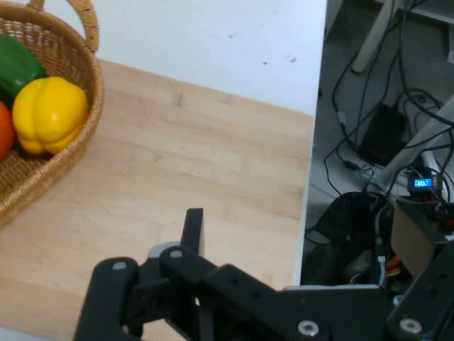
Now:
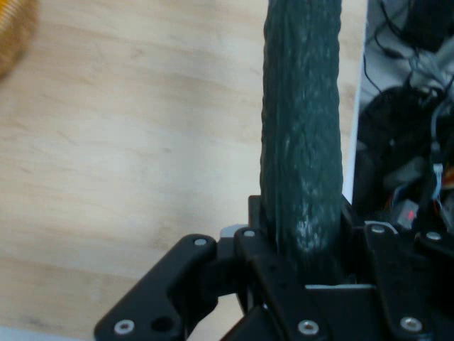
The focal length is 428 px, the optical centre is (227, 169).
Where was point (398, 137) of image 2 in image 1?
[352, 233]
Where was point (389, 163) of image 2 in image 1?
[346, 254]
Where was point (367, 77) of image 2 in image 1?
[329, 183]
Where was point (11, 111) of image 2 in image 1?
[71, 192]
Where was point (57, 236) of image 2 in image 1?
hidden
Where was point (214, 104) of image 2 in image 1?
[207, 193]
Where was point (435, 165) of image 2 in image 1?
[379, 256]
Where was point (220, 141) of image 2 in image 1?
[210, 219]
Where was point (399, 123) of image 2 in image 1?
[354, 221]
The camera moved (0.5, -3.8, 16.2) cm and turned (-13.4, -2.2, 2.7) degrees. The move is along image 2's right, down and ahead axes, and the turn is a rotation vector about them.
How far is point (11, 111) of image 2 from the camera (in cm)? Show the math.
Match in image 1: (71, 192)
Lens distortion: small
Corrected for the turn = (71, 192) rotated by (13.4, 2.2, -2.7) degrees = (86, 98)
Shift in x = 86 - 11 = 75 px
Pixels from centre = 86 - 227 = -141 px
Depth = (focal length * move right - pixels from centre * move ahead) / shift = (428 * 0.5 - (-141) * 16.2) / 75 = (214 - (-2284.2)) / 75 = 2498.2 / 75 = 33.3 cm
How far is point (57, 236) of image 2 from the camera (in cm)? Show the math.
Match in image 1: hidden, so can't triangulate
Depth by eye ~ 31.3 cm
